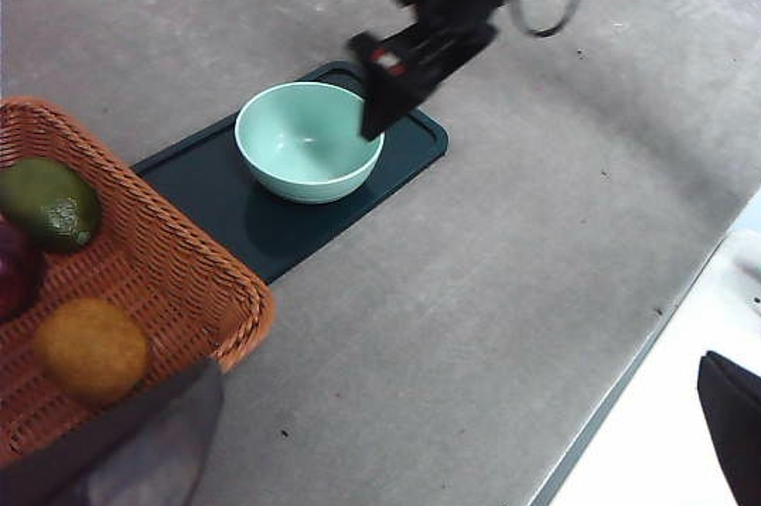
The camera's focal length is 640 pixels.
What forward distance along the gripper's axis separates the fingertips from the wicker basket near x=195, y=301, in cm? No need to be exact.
30 cm

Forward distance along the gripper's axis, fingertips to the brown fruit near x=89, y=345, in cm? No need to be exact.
24 cm

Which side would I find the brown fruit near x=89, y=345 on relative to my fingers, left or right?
left

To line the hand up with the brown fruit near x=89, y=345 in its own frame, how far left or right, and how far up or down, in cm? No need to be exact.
23 cm left and 14 cm down

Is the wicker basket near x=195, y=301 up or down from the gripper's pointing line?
down

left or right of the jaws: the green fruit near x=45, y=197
left

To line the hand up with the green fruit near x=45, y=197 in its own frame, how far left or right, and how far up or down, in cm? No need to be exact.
29 cm left and 7 cm down

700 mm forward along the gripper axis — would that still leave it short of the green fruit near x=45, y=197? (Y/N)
N

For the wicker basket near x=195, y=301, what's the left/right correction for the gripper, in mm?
191 mm left

